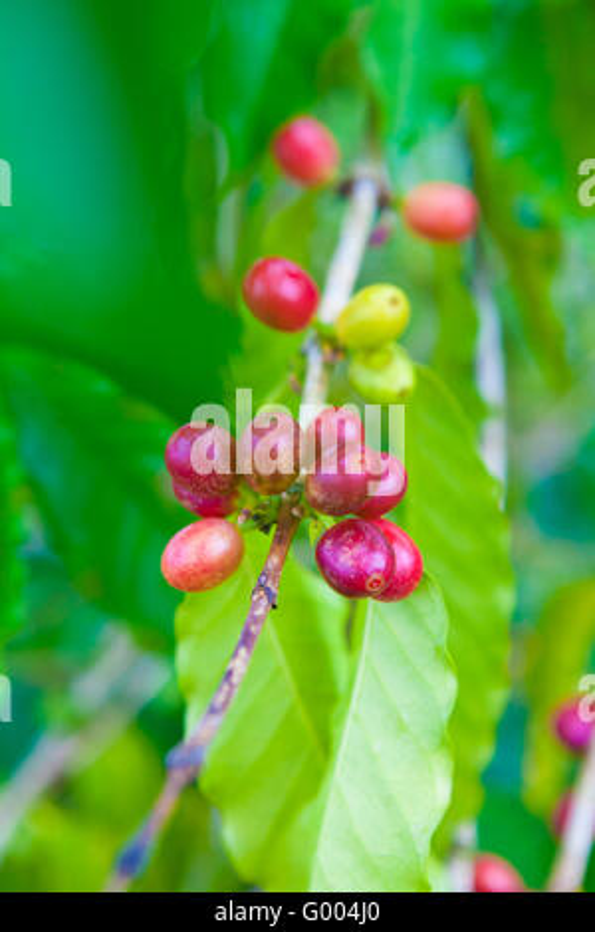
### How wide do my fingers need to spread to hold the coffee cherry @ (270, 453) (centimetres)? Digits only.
1.0

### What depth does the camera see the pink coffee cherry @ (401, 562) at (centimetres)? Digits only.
23.0

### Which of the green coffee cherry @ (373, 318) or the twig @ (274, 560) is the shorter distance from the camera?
twig

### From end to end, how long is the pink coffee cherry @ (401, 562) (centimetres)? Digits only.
1.3

